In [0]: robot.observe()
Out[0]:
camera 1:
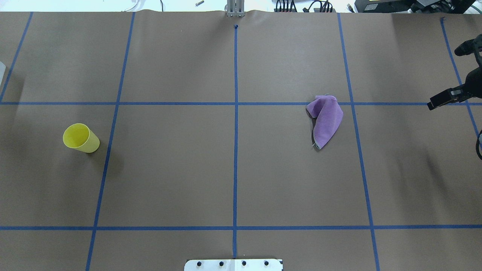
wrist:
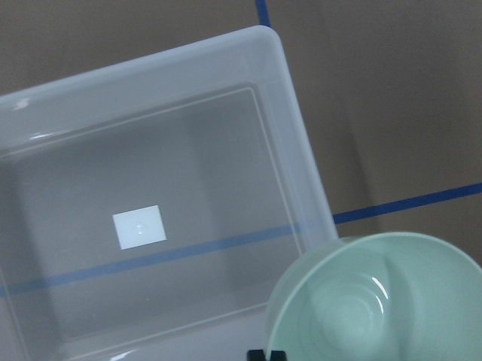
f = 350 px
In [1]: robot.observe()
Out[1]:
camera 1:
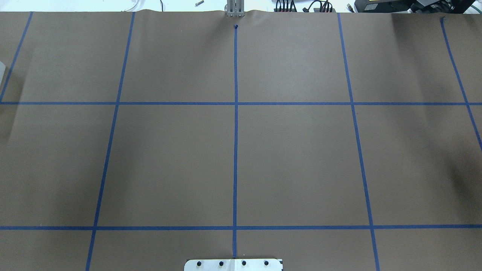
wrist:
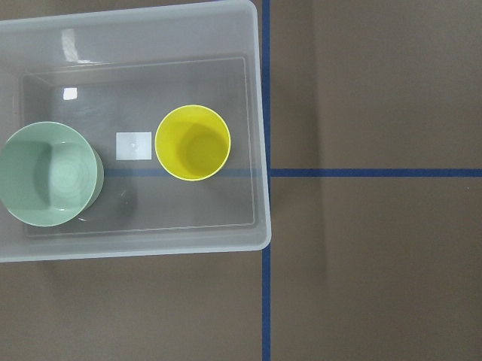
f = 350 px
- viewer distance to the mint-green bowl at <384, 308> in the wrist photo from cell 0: 8.5 in.
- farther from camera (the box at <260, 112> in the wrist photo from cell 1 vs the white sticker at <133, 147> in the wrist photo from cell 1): The white sticker.
